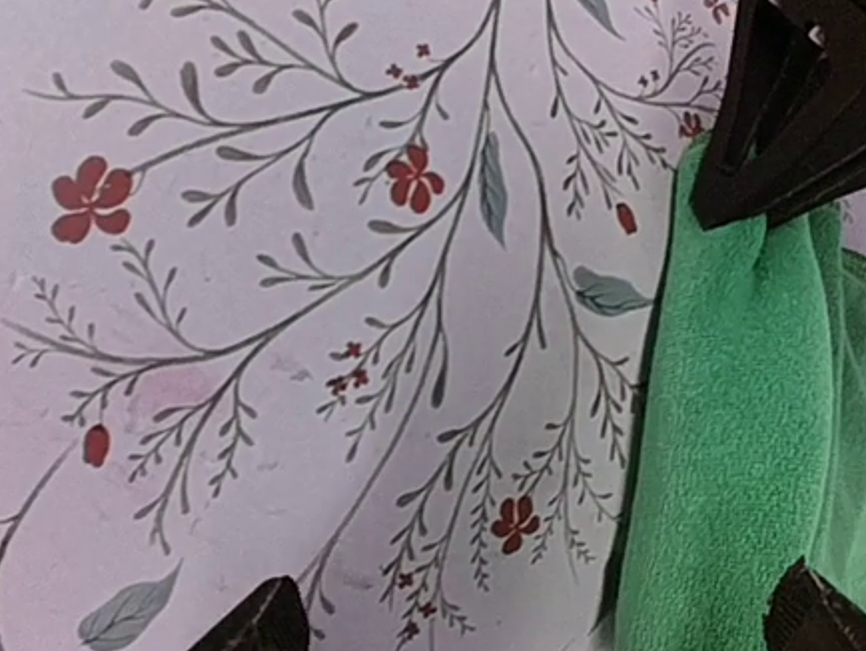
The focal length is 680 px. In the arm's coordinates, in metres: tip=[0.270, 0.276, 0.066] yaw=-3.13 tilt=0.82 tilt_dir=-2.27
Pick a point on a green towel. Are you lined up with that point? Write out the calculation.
Green towel: at (791, 424)
Going straight down, the gripper lands at: (383, 534)
Offset right in the image ≈ 0.075 m
Offset up in the image ≈ 0.023 m
Image right, in the arm's axes = (cos(yaw), sin(yaw)) = (cos(-3.13), sin(-3.13)) = (-1.000, -0.012)
Image up, in the arm's axes = (-sin(yaw), cos(yaw)) = (0.012, -1.000)
Move = offset right × image right + offset up × image up = 0.075 × (-1.000, -0.012) + 0.023 × (0.012, -1.000) = (-0.075, -0.024) m
Goal = tip + move = (0.270, 0.276) + (-0.075, -0.024) = (0.195, 0.252) m
Length of the move = √((-0.075)² + (-0.024)²) = 0.079 m
Lined up (within 0.02 m)? 0.079 ≥ 0.02, so no
